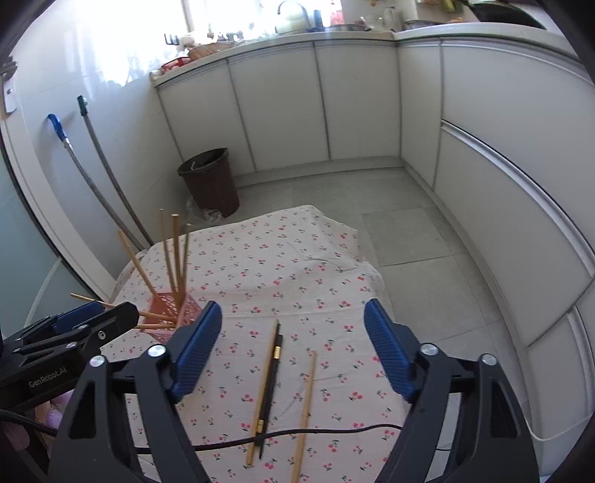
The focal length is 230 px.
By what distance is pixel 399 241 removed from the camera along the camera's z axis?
2.617 feet

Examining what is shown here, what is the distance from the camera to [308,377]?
0.29 m

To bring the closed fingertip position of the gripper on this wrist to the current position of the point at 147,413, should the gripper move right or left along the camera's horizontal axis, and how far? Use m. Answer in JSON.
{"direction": "left", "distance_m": 0.042}

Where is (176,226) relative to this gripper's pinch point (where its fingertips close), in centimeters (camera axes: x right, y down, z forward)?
(-14.2, -5.9, 12.0)

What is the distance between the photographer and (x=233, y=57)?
768mm

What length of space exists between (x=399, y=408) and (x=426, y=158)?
38.18 inches

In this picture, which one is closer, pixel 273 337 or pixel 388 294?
pixel 273 337

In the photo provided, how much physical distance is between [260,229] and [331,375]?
0.36m

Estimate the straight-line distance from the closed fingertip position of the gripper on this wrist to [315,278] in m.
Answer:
0.29

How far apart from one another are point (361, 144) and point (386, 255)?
66.4 cm

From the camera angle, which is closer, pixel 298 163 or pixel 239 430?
pixel 239 430

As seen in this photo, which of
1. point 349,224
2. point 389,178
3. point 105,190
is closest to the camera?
point 105,190

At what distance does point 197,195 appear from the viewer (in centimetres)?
99.6

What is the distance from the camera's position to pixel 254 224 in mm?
561

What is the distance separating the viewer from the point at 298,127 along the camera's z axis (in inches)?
40.97

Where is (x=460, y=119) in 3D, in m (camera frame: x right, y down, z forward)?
(0.544, -0.412, 0.511)

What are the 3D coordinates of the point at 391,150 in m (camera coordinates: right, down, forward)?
(0.544, -0.526, 1.111)

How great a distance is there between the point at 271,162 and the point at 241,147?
185mm

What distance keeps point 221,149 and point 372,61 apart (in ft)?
2.88

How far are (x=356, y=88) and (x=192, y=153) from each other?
3.059 feet

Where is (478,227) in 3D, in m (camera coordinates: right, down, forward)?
(0.600, -0.059, 0.562)

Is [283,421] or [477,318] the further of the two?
[477,318]

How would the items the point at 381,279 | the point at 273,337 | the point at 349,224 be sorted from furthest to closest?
the point at 349,224, the point at 381,279, the point at 273,337

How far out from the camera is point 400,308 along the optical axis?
60.7cm

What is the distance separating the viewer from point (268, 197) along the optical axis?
1.17 metres

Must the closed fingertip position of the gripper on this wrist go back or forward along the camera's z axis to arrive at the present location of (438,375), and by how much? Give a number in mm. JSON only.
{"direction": "back", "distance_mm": 70}

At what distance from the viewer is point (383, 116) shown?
976mm
